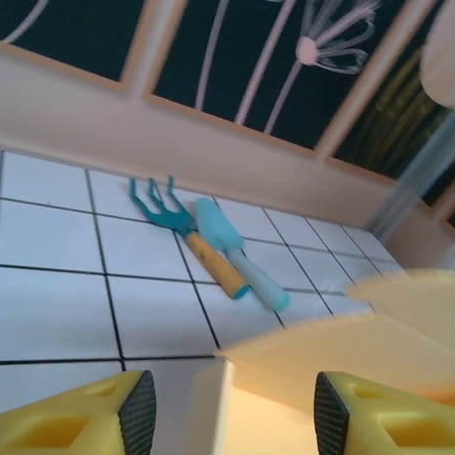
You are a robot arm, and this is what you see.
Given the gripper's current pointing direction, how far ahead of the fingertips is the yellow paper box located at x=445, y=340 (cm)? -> That'd be 7.4 cm.
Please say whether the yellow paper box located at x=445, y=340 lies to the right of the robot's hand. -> Yes.
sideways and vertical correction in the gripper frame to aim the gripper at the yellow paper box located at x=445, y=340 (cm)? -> It's 9.7 cm right and 4.7 cm down in the gripper's frame.
